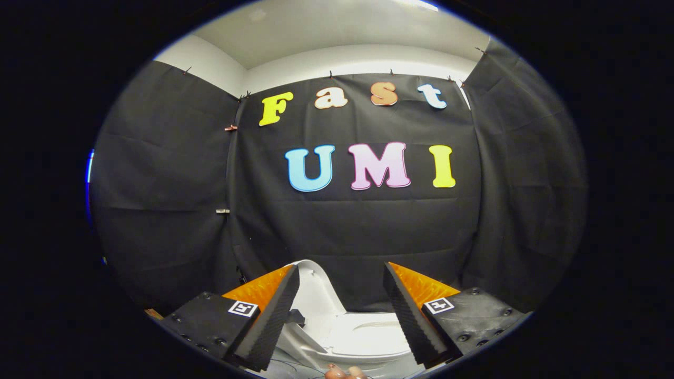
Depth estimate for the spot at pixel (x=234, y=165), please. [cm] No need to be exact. 111 cm
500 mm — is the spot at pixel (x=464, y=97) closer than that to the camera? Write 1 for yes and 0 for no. 0
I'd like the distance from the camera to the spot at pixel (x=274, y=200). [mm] 1033 mm
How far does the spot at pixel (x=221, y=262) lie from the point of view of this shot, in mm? 885 mm
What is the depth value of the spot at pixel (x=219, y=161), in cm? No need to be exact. 102 cm
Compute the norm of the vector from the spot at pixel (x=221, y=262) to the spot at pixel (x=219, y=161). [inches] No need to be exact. 32 in
